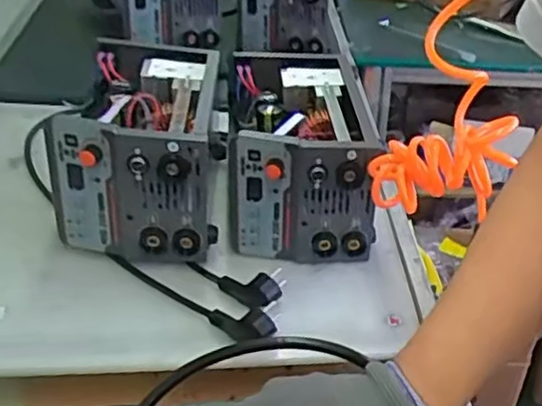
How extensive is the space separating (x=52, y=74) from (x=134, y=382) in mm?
678

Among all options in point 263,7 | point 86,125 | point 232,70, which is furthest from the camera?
point 263,7

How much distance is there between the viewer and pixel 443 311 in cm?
37.5

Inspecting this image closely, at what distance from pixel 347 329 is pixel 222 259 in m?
0.185

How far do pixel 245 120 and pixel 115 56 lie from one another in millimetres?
179

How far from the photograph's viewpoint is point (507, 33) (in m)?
1.511

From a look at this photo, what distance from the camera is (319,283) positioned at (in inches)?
31.42

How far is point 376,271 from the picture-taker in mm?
819

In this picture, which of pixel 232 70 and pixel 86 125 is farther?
pixel 232 70

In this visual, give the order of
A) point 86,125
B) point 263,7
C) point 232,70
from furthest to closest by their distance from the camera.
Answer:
point 263,7
point 232,70
point 86,125

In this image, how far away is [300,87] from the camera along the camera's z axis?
94.5cm

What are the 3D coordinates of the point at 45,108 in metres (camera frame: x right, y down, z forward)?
(-0.335, -0.138, 1.158)

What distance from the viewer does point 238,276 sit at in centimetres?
84.0

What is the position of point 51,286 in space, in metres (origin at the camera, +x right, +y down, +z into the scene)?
(-0.233, 0.093, 0.795)

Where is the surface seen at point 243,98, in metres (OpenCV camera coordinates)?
(-0.031, -0.133, 0.943)

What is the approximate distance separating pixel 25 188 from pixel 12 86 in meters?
0.282

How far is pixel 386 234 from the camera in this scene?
2.761 ft

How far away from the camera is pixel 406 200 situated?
725 mm

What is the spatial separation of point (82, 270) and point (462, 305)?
547mm

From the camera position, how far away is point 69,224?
830mm

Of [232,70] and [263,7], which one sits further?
[263,7]

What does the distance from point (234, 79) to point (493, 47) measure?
0.735m
